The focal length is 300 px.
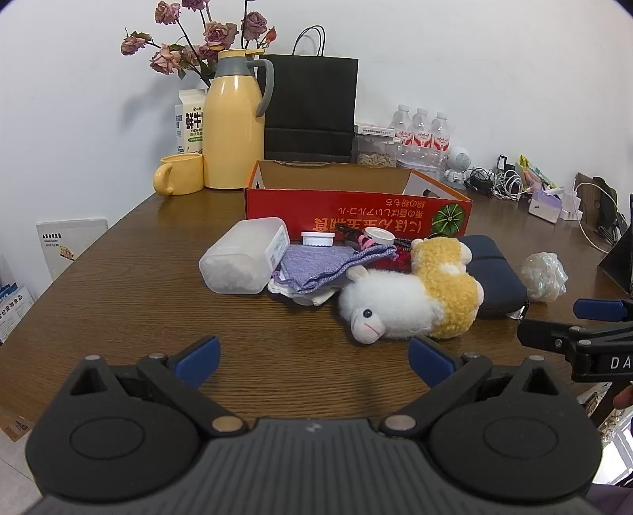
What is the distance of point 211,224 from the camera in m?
0.431

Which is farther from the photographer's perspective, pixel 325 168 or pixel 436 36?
pixel 436 36

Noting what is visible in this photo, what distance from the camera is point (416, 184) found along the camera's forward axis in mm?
560

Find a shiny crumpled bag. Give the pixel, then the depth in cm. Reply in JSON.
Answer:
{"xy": [545, 275], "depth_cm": 26.7}

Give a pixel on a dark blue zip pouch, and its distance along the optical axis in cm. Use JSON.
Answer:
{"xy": [494, 273], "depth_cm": 27.6}

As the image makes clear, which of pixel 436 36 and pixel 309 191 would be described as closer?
pixel 309 191

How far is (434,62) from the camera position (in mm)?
696

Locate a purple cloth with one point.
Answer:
(320, 263)

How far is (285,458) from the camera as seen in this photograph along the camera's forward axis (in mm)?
49

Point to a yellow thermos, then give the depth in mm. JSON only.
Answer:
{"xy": [234, 123], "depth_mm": 534}

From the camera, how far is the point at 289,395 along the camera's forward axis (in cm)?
18.3

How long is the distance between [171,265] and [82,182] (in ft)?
2.758

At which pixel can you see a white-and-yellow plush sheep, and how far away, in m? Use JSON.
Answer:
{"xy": [411, 297], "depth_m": 0.214}

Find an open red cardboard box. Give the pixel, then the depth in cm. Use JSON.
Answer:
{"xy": [356, 216], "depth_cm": 38.0}

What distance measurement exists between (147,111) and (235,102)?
0.418 meters

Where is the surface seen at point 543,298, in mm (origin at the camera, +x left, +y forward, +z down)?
(-276, 277, 40)

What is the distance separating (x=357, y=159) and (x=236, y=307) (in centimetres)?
59.4

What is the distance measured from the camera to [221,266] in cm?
25.6

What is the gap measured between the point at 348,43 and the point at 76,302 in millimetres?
868

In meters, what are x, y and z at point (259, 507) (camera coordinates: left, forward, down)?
(0.009, 0.036, 0.040)

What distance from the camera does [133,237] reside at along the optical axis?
1.243ft

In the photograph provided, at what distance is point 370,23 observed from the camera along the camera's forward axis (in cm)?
63.3

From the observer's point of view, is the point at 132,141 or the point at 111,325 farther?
the point at 132,141
